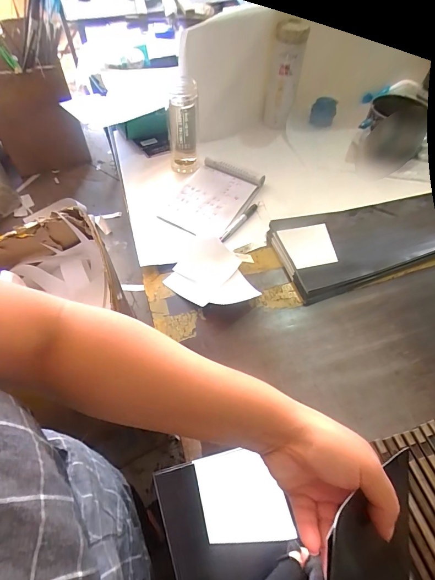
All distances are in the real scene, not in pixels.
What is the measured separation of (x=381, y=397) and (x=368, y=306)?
150 millimetres

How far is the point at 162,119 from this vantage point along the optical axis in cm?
81.9

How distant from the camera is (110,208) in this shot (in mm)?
2073

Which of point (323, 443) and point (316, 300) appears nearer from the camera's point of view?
point (323, 443)

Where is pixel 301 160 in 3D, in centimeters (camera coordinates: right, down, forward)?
(19.9, -30.6, 77.1)

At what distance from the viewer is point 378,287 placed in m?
0.559

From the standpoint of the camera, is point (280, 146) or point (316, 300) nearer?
point (316, 300)

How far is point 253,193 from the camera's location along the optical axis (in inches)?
27.20

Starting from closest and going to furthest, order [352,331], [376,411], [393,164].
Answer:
[376,411] → [352,331] → [393,164]

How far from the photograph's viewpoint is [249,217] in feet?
2.175

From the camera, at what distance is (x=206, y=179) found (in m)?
0.733

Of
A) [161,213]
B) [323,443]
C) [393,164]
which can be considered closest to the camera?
[323,443]

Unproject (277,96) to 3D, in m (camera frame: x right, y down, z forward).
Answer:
(0.148, -0.476, 0.797)

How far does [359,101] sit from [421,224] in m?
0.476

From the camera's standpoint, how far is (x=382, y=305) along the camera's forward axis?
0.539 m

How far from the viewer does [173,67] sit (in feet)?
3.382

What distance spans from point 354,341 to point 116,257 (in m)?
1.665

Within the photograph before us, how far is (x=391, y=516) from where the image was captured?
231 mm

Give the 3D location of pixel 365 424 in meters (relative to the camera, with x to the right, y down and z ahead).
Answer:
(0.195, 0.177, 0.427)

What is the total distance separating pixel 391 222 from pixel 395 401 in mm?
353

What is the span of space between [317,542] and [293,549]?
16.0 centimetres

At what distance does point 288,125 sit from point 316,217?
32.9 centimetres
